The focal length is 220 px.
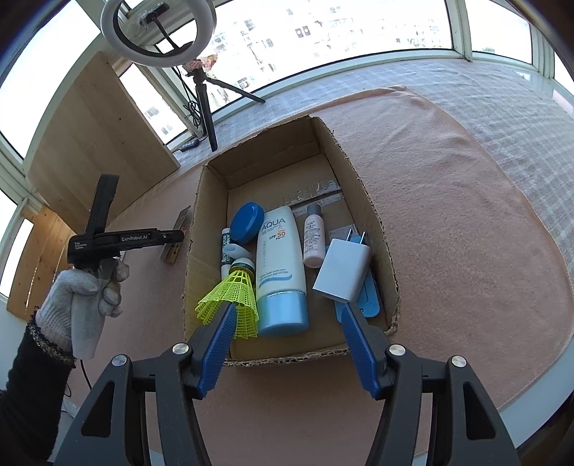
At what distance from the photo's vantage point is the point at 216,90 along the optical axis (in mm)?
460

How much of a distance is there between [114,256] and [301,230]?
0.794 ft

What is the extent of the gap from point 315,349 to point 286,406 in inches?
2.48

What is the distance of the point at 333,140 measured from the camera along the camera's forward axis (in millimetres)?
208

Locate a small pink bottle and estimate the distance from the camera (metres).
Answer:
(313, 238), 0.202 metres

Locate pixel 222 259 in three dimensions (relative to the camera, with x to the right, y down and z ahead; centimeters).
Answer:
(-7.4, 1.2, 24.3)

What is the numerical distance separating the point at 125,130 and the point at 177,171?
18.2 cm

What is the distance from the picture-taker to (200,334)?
0.278ft

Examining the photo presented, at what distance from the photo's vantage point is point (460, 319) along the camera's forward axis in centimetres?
14.2

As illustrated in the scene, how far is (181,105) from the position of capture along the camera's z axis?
423 millimetres

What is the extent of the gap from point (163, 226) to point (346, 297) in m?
0.361

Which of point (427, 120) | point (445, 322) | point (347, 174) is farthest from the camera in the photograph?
point (427, 120)

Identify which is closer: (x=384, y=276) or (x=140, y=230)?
(x=384, y=276)

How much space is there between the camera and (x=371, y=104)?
12.46 inches

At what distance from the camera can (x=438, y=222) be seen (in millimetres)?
189

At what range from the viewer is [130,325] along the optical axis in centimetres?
29.1

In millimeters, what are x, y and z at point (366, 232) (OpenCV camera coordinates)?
(68, -14, 185)

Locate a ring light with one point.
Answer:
(158,31)

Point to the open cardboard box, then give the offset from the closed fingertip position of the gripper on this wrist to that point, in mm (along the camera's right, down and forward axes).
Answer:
(372, 215), offset (62, -61, 28)

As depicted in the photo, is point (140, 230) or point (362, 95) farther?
point (362, 95)

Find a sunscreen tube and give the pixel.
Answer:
(282, 264)

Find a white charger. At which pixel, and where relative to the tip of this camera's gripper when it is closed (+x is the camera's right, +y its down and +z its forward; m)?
(343, 274), offset (0.041, -0.017, 0.037)

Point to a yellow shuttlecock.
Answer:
(234,297)
